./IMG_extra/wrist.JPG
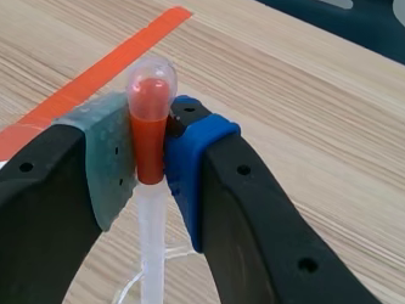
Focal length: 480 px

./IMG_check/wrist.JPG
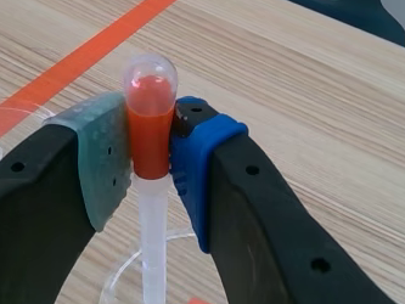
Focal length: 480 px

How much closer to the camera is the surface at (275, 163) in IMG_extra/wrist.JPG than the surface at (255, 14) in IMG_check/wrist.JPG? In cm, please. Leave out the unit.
8.6
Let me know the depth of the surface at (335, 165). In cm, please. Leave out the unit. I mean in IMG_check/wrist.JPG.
30.0
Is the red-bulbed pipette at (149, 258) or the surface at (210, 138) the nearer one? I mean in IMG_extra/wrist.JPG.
surface at (210, 138)
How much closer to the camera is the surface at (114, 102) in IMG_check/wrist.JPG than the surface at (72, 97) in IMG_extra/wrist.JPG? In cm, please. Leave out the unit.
21.9
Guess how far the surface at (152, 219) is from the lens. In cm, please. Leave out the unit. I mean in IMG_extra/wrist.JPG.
12.8
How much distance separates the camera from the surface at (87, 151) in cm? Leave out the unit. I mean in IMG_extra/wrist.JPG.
9.4
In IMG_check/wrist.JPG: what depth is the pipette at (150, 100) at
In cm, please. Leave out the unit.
10.0
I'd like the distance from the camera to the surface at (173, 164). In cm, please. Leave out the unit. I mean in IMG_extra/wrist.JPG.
10.8
